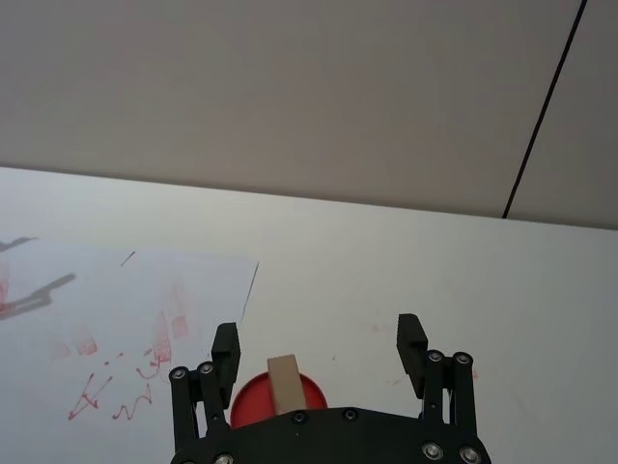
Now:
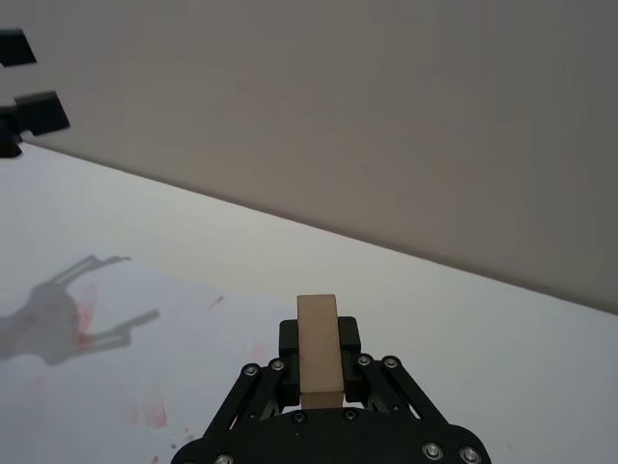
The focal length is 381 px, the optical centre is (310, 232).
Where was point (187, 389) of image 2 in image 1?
[112, 323]
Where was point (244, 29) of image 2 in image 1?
[112, 17]
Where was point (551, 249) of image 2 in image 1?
[398, 173]
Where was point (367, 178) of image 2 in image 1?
[246, 138]
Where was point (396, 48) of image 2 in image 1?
[246, 23]
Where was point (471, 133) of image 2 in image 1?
[319, 87]
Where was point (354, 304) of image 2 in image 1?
[250, 239]
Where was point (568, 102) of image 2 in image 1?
[380, 54]
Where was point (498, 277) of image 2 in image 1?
[367, 205]
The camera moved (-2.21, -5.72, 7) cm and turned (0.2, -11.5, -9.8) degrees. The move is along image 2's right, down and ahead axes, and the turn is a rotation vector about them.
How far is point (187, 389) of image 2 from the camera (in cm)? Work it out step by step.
In image 1: (112, 323)
Lens distortion: small
Corrected for the turn = (112, 323) rotated by (-0.2, 11.5, 9.8) degrees = (189, 291)
Shift in y = 291 - 389 = -98 px
Pixels from centre = 291 - 232 = 59 px
Depth = (focal length · move down - pixels from centre · move ahead) / shift = (381 · (-5.72) - 59 · 7) / (-98) = (-2179.32 - 413) / (-98) = -2592.32 / (-98) = 26.5 cm
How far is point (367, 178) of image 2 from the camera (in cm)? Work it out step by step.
In image 1: (246, 138)
Lens distortion: small
Corrected for the turn = (246, 138) rotated by (-0.2, 11.5, 9.8) degrees = (339, 137)
Shift in y = 137 - 178 = -41 px
Pixels from centre = 137 - 232 = -95 px
Depth = (focal length · move down - pixels from centre · move ahead) / shift = (381 · (-5.72) - (-95) · 7) / (-41) = (-2179.32 - (-665)) / (-41) = -1514.32 / (-41) = 36.9 cm
